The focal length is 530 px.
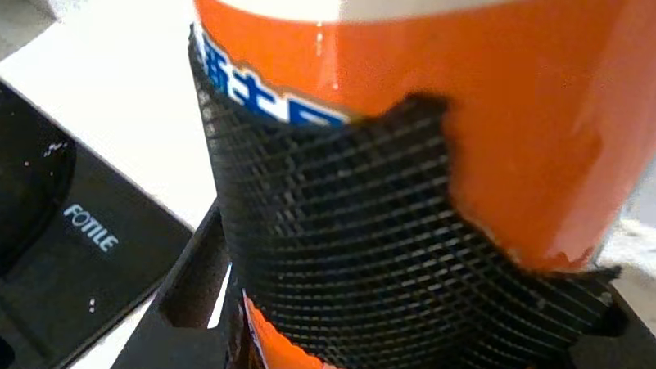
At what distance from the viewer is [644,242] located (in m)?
0.161

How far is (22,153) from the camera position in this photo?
0.804 ft

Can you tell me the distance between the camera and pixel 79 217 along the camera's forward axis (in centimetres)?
22.7

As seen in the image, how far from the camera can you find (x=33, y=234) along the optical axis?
224mm

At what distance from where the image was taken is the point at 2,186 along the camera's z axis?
0.764ft

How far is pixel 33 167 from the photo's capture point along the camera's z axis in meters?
0.239

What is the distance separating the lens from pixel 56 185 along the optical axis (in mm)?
232

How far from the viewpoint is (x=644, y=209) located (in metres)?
0.162

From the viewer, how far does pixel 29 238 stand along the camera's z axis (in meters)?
0.224
